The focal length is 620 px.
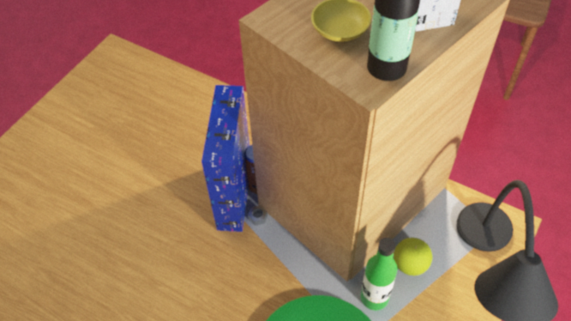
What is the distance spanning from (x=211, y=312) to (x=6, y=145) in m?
0.708

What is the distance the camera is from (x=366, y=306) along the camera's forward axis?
1.286m

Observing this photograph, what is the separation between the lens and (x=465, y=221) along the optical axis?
1.385 meters

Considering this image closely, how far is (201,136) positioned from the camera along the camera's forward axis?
1.571 meters

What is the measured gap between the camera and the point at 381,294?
122.0 cm

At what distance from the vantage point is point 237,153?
1257 mm

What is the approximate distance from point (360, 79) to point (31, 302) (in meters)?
0.871

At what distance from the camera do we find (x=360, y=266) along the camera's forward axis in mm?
1318

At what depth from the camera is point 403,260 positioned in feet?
4.213

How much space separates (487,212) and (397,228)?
21.7 cm

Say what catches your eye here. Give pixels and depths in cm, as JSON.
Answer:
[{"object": "bottle", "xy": [379, 276], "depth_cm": 116.7}, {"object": "nut", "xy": [257, 210], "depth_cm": 142.2}, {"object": "box", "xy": [227, 157], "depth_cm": 119.5}]

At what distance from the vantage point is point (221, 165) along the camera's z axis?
3.926 feet

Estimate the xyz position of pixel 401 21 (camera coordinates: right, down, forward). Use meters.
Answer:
(0.153, -0.183, 0.819)

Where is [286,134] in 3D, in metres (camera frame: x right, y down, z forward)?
(0.002, -0.047, 1.113)

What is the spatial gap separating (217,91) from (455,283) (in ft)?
2.134
